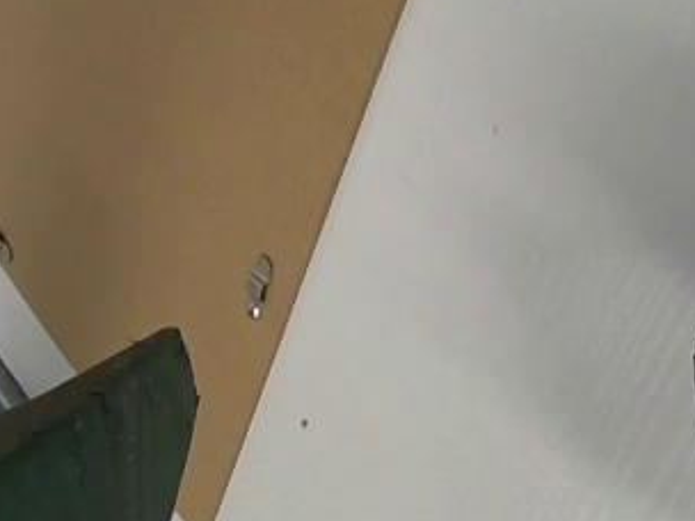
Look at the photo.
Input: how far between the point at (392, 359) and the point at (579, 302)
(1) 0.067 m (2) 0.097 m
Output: 1
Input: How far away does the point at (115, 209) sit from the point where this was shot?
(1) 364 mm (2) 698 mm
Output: 1
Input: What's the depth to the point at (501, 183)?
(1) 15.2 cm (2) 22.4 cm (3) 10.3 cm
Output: 2
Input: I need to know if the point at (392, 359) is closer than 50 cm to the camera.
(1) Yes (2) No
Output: 1
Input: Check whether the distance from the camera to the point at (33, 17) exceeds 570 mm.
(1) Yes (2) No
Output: 2
